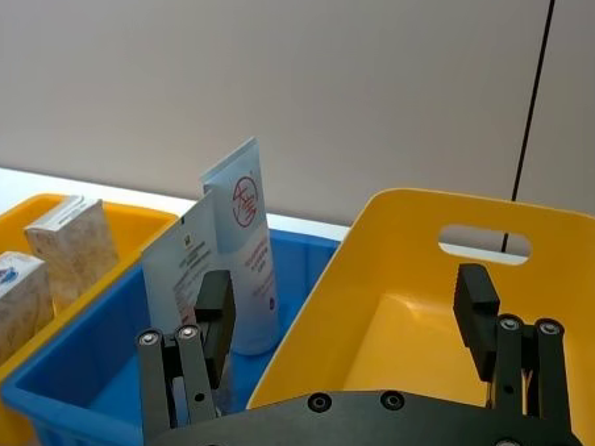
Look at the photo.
Pick the farther one: the spot at pixel [161, 80] or the spot at pixel [573, 69].
Answer: spot at pixel [161, 80]
how far away is the spot at pixel [583, 237] from the camera in this shot
(Unit: cm) Number only.
Answer: 39.2
Measure the spot at pixel [161, 80] to the spot at pixel [412, 330], straight line. (Unit: cm) Number only.
Answer: 41.8
Looking at this photo, is the spot at pixel [487, 78] or the spot at pixel [167, 262] farther from where the picture was taken?
Answer: spot at pixel [487, 78]
Quick check: how far is the spot at pixel [583, 237] from the spot at pixel [408, 441] (cm)? Number only.
Answer: 34.8
Let me know the depth of the spot at pixel [412, 330]. (Unit: cm) Number only.
Answer: 46.1
Estimate the camera's range to the spot at pixel [408, 441]. (Unit: cm) Number only.
Answer: 11.0
What's the distance between the spot at pixel [167, 262] and the spot at pixel [487, 78] (cm)? Number only.
Answer: 37.4
